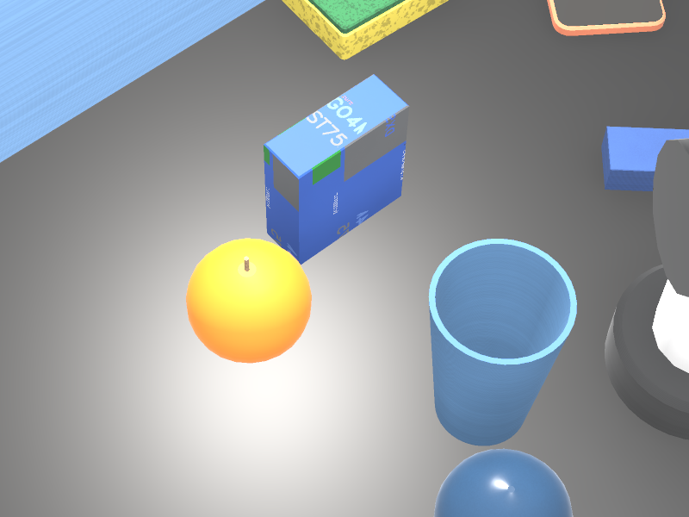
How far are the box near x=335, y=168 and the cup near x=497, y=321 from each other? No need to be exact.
about 5 inches
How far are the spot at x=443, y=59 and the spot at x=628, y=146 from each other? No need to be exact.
about 5 inches
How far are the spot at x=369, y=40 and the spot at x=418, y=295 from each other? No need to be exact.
about 7 inches
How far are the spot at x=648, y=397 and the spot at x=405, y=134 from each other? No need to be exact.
about 8 inches
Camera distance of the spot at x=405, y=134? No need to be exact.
about 32 inches
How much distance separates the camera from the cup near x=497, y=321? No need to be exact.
about 30 inches
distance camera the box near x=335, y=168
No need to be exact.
about 31 inches
